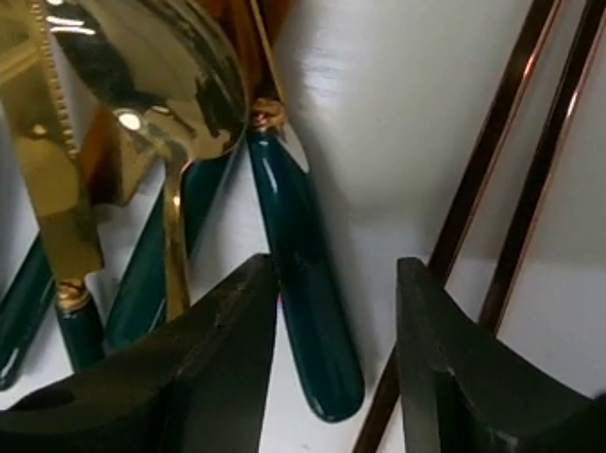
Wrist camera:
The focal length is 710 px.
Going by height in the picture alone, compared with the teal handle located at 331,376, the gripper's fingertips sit higher.
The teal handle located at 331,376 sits 0.034 m from the gripper's fingertips.
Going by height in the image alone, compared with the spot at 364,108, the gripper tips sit lower.
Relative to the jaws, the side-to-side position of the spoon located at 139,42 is 0.029 m left.
